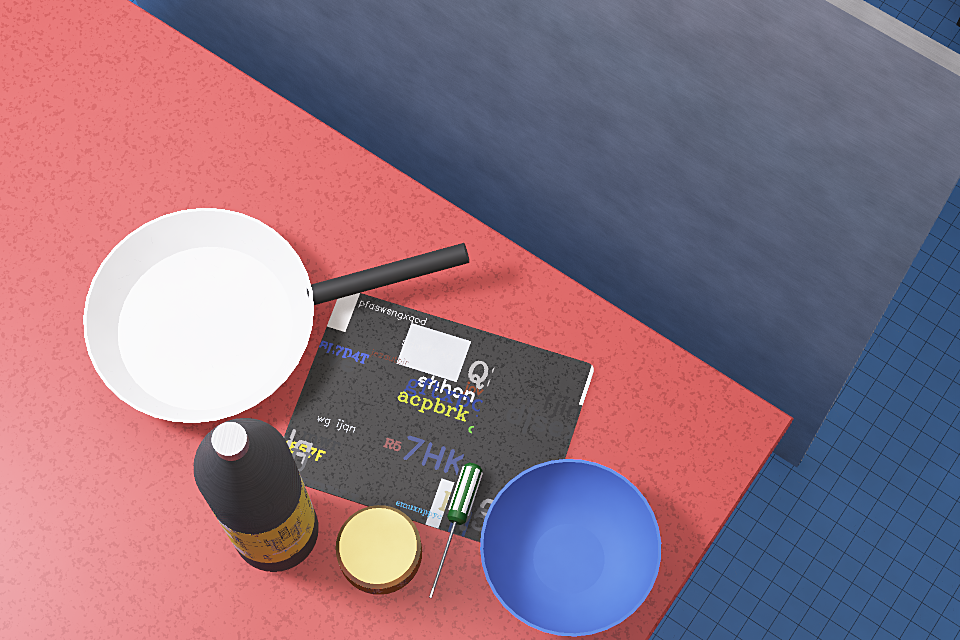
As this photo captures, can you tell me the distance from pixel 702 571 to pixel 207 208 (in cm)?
114.5

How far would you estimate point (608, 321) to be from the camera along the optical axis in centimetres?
182.4

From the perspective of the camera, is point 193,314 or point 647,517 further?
point 193,314

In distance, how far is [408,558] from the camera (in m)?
1.699

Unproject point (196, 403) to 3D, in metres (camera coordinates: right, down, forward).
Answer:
(-0.296, 0.087, 1.794)

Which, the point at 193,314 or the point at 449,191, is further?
the point at 449,191

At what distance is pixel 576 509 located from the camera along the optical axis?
174.0 cm

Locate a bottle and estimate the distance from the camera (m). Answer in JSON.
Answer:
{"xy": [257, 493], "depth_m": 1.505}

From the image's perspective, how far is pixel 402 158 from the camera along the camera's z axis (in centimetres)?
264.0

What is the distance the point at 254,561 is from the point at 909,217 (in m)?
0.785

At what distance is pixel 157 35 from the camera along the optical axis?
77.14 inches

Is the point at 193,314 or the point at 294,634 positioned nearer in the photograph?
the point at 294,634

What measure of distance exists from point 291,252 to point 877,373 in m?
1.267

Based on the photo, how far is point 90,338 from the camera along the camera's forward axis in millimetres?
1782

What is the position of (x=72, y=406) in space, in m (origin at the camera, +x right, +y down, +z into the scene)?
(-0.427, 0.091, 1.799)

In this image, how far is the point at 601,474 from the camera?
67.45 inches

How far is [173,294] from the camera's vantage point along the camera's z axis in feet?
6.034

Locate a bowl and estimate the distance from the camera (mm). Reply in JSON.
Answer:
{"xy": [570, 547], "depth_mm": 1730}

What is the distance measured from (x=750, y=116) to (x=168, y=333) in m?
0.673
